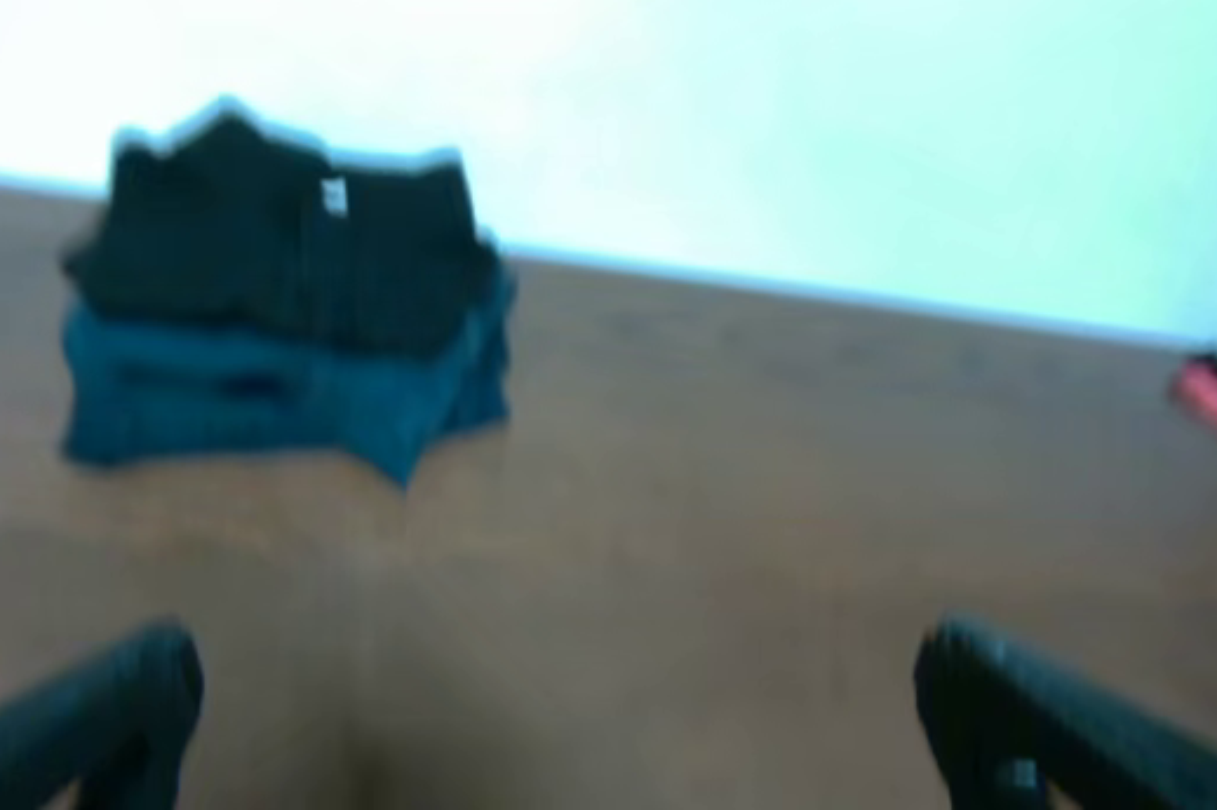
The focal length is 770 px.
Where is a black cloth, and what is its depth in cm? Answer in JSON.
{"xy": [278, 243], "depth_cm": 41.9}
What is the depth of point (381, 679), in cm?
34.0
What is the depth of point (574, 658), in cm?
36.9
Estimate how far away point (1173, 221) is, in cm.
71.2
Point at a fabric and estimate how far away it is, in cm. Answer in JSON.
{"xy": [189, 388], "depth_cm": 39.9}
